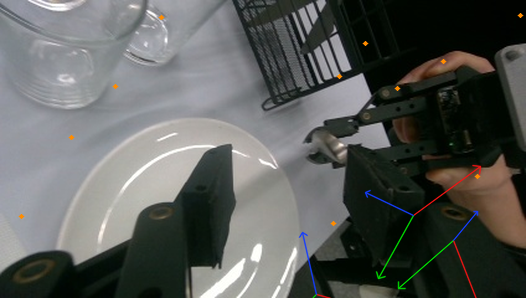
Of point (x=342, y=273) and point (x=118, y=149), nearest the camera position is point (x=118, y=149).
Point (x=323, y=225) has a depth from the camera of 347 mm.
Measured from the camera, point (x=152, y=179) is 213 mm away.
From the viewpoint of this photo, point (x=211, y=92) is 275 mm away.
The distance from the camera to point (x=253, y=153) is 272 mm.
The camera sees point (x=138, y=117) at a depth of 225 mm.
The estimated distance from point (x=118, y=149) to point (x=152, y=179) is 37 mm.
